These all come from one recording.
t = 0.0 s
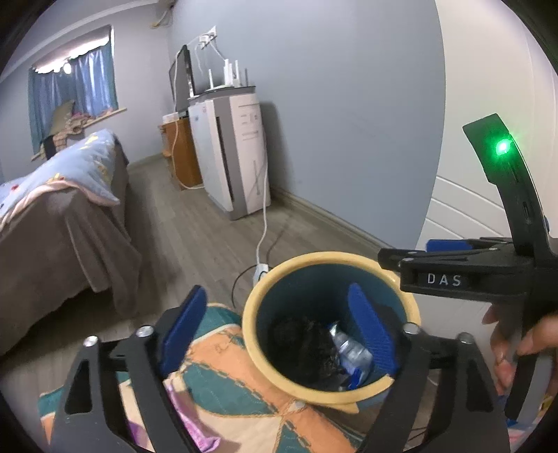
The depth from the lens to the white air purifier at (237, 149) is 86.5 cm.
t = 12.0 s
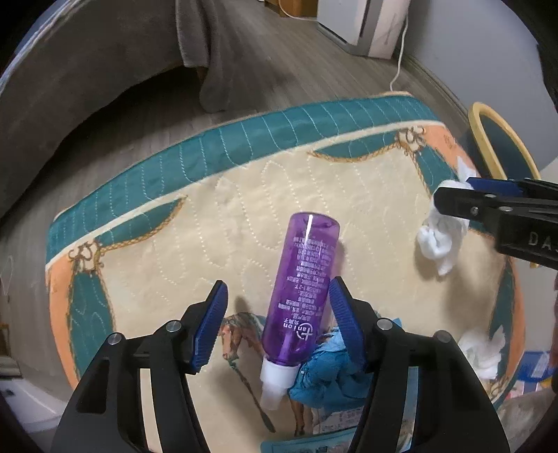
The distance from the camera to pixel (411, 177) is 16.1 cm.
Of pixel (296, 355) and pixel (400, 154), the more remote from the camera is pixel (400, 154).
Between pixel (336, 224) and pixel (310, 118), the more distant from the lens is pixel (310, 118).
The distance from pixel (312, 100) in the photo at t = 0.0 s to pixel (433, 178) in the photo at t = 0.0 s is 48.7 cm.
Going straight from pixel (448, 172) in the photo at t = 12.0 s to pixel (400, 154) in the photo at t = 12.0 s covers 6.2 cm.
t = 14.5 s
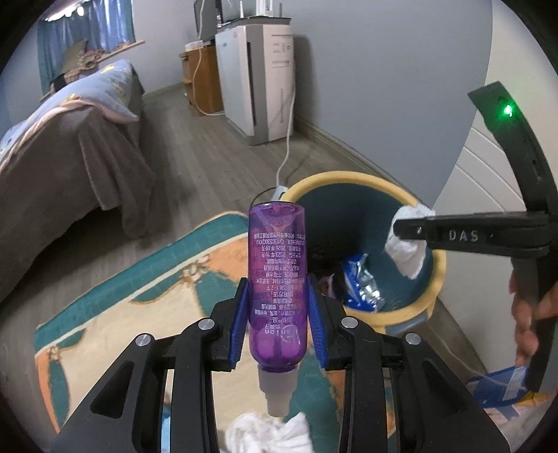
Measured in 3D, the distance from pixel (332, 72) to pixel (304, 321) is 87.4 cm.
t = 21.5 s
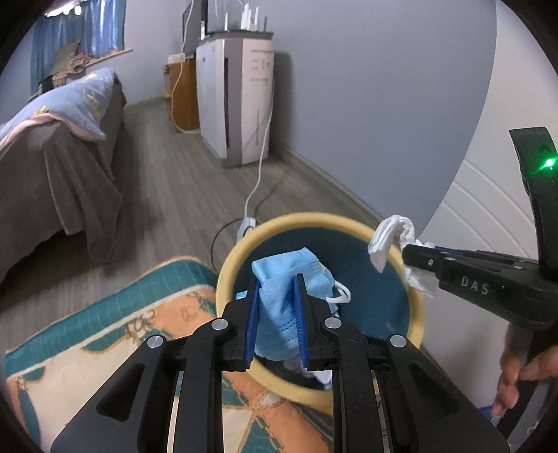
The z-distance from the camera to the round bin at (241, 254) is 25.9 cm.
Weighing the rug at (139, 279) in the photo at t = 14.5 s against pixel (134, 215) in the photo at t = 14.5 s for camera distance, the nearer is the rug at (139, 279) in the photo at t = 14.5 s.
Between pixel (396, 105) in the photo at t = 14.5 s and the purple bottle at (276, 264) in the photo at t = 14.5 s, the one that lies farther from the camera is pixel (396, 105) in the photo at t = 14.5 s.
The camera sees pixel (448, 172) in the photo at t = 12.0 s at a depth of 16.3 cm.
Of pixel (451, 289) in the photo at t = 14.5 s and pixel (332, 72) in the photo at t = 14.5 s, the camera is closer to pixel (451, 289) in the photo at t = 14.5 s.
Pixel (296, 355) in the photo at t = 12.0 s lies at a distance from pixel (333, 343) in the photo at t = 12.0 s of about 2.3 cm.
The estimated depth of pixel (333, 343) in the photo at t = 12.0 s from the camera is 11.1 cm.
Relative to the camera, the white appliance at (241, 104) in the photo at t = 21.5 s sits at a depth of 74.0 cm.
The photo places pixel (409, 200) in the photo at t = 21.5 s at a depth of 52.9 cm.
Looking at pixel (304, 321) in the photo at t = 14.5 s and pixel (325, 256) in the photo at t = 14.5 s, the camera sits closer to pixel (304, 321) in the photo at t = 14.5 s.
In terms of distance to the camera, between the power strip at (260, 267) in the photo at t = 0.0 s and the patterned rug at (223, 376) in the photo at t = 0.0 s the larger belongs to the power strip.
